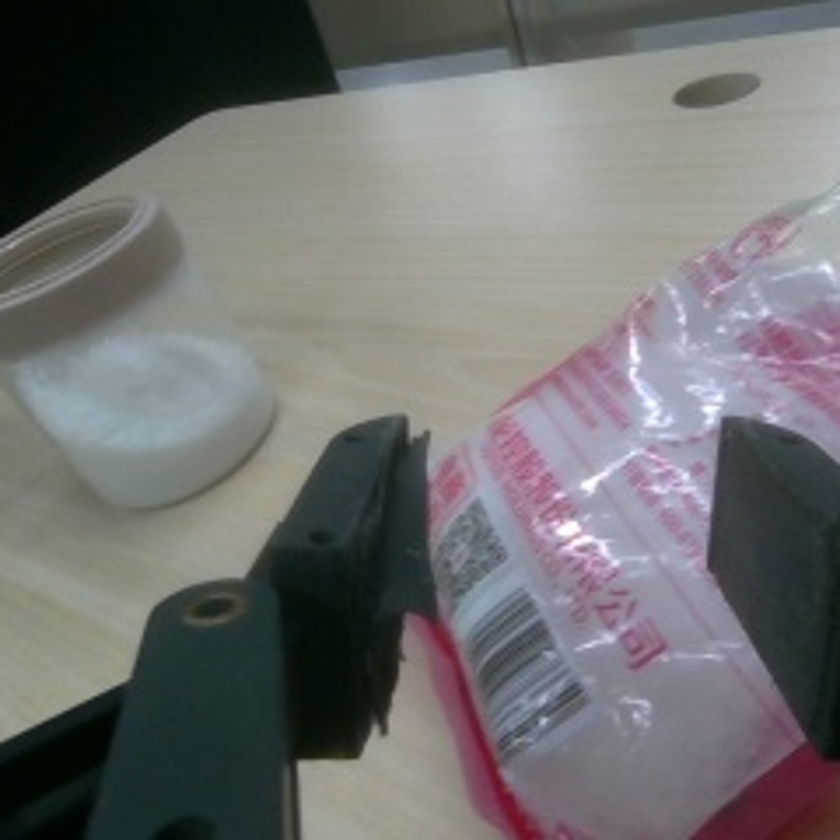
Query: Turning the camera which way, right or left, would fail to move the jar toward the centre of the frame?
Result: right
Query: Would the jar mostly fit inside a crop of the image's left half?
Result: yes
